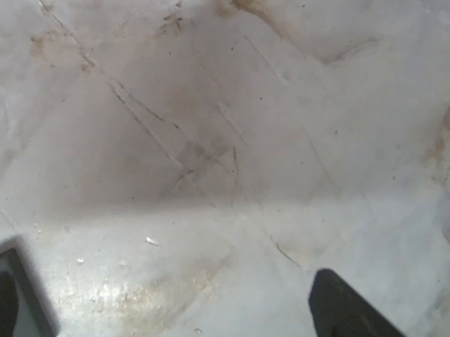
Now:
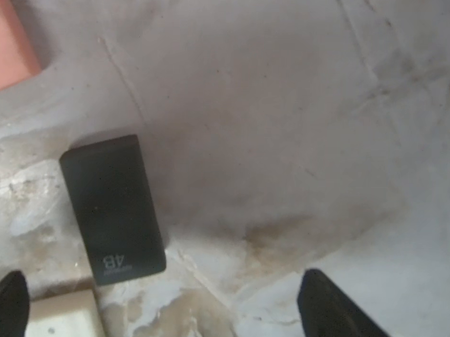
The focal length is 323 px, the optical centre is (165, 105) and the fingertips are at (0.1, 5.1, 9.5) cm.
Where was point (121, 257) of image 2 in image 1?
out of view
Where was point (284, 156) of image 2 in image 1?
[131, 236]
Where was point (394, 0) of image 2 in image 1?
[174, 111]
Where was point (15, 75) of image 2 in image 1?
out of view
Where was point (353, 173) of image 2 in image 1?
[187, 235]
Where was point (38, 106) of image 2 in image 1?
out of view
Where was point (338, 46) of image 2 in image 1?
[146, 149]
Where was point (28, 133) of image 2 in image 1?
out of view
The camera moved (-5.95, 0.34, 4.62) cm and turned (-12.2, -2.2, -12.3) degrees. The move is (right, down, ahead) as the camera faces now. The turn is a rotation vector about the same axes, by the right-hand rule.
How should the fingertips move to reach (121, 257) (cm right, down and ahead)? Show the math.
In image 1: out of view, so can't triangulate
Depth by eye ≈ 10.6 cm
Right of the camera ≈ -1.5 cm
Down from the camera ≈ 4.7 cm
Offset = (right, down, depth) − fingertips = (-1.5, 4.7, 10.6) − (0.1, 5.1, 9.5) = (-1.6, -0.4, 1.1) cm
Between the fingers? maybe
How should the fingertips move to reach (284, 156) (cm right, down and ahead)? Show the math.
In image 1: (131, 236)
Lens distortion: small
With the camera's turn undone = (131, 236) rotated by (12.2, 2.2, 12.3) degrees = (127, 153)
Parallax in x = 127 − 284 = -157 px
Pixels from centre = 127 − 165 = -38 px
Depth = (focal length × move right − pixels from centre × move ahead) ÷ parallax = (323 × (-5.95) − (-38) × 4.62) ÷ (-157) = (-1921.85 − (-175.56)) ÷ (-157) = -1746.29 ÷ (-157) = 11.1 cm
Right of the camera = (x − centre x) × depth ÷ focal length = (284 − 165) × 11.1 ÷ 323 = 4.1 cm
Down from the camera = (y − centre y) × depth ÷ focal length = (156 − 105) × 11.1 ÷ 323 = 1.8 cm
Offset = (right, down, depth) − fingertips = (4.1, 1.8, 11.1) − (0.1, 5.1, 9.5) = (4.0, -3.3, 1.6) cm
Between the fingers? no
